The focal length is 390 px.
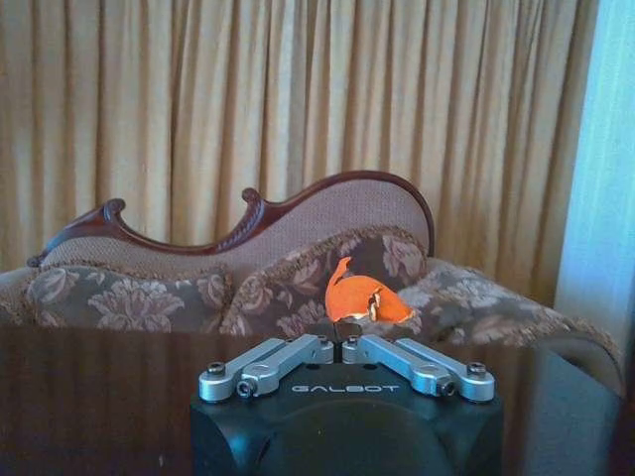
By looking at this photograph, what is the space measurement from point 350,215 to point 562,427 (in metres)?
1.289

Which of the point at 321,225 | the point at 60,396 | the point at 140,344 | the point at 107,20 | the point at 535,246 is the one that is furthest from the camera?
the point at 535,246

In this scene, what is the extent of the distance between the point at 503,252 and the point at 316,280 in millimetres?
1437

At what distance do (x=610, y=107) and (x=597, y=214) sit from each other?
462mm

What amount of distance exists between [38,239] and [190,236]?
833 mm

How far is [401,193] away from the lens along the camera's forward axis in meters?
1.650

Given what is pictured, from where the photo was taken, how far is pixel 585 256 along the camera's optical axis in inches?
68.90

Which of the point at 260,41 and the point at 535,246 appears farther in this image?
the point at 535,246

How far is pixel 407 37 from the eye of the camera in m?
2.119

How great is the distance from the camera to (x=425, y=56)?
2.136 m

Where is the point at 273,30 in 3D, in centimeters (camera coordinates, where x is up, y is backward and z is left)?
(111.0, -203.5, 20.9)

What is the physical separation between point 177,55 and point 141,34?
0.208m

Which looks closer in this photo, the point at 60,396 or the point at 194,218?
the point at 60,396

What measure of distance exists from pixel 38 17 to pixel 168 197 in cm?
109.0

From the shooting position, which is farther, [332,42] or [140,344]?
[332,42]

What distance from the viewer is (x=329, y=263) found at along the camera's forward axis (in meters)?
1.409

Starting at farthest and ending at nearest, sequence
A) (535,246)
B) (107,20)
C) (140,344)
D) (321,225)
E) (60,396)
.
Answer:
1. (535,246)
2. (107,20)
3. (321,225)
4. (140,344)
5. (60,396)

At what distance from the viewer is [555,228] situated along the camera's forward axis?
2325 millimetres

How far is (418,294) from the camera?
1181mm

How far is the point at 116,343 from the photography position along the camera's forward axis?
1.465ft

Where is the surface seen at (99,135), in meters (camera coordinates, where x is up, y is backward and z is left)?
(0.562, -2.058, 1.139)

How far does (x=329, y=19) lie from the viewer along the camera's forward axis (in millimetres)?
2069

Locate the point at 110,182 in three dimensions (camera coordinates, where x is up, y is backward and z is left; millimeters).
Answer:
(315, -2109, 1105)
